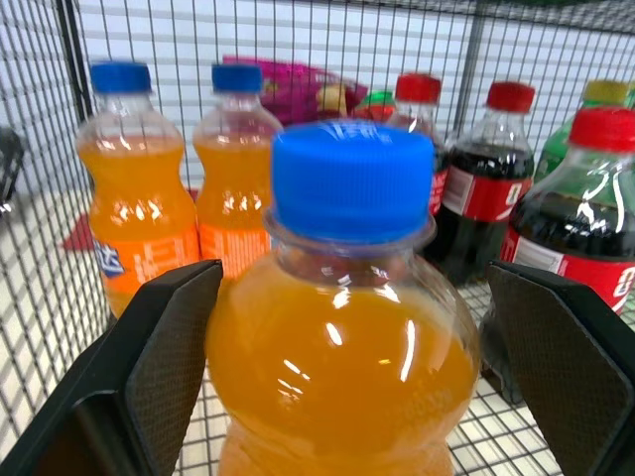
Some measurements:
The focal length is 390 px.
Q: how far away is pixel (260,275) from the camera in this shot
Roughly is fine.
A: Around 8 centimeters.
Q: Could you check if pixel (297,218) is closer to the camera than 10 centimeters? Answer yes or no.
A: Yes.
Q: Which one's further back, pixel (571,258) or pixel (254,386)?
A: Pixel (571,258) is deeper.
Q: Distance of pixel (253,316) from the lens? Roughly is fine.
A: Somewhere near 8 centimeters.
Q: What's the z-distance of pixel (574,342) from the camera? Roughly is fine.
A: I'd say 7 centimeters.
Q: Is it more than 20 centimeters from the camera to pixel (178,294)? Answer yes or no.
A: No.
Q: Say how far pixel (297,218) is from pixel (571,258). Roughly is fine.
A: Somewhere around 18 centimeters.
